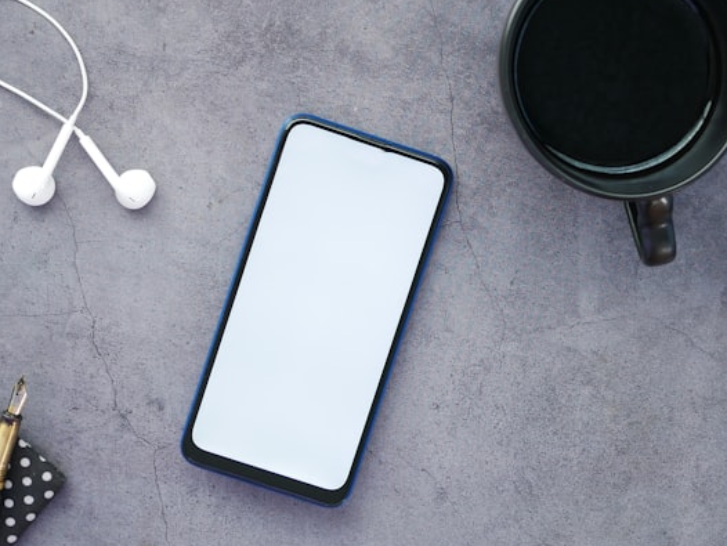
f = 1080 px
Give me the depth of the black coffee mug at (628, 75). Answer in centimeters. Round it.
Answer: Somewhere near 42 centimeters.
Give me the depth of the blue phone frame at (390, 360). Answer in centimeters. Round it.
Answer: Somewhere near 47 centimeters.
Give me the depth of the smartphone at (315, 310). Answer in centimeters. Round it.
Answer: Somewhere near 47 centimeters.
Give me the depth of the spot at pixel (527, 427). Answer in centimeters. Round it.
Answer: Somewhere near 48 centimeters.
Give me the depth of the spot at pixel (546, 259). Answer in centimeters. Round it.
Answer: Somewhere near 48 centimeters.
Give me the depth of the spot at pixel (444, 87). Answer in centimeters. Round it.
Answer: Somewhere near 48 centimeters.
